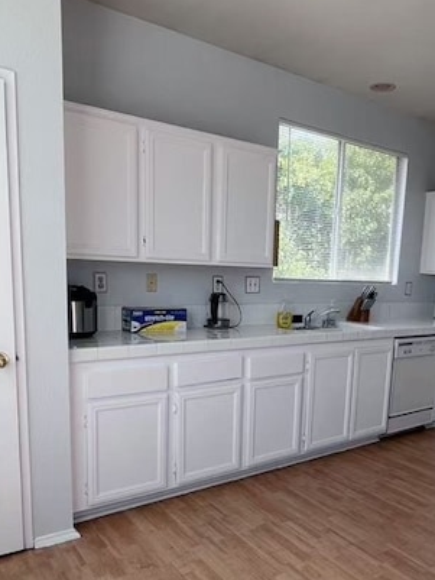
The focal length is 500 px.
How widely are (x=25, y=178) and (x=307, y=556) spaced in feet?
7.17

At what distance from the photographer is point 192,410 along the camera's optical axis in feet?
9.64

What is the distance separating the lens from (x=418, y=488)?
3073 mm

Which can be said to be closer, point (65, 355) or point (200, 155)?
point (65, 355)

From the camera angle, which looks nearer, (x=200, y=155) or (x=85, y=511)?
(x=85, y=511)

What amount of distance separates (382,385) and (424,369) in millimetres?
557

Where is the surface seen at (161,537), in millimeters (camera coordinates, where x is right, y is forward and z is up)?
(-286, 2525, -1294)

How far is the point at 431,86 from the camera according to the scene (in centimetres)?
392

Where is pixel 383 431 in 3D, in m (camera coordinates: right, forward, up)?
(1.37, 3.87, -1.17)

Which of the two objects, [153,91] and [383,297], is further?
[383,297]

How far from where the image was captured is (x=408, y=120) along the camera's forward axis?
4.71 metres

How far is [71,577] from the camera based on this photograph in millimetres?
2201

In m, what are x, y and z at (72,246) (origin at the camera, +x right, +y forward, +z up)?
(-0.75, 2.89, 0.20)

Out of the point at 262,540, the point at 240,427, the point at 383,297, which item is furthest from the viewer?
the point at 383,297

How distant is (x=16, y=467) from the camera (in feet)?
7.89

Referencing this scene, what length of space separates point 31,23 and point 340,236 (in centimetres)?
277

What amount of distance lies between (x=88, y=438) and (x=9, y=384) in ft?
1.65

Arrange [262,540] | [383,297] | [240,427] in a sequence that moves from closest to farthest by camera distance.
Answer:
[262,540]
[240,427]
[383,297]

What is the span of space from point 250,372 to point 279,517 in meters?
0.89

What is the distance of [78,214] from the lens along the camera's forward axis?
2916mm

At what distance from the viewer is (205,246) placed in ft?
10.9

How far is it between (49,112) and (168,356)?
1289 mm

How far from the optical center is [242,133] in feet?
12.4
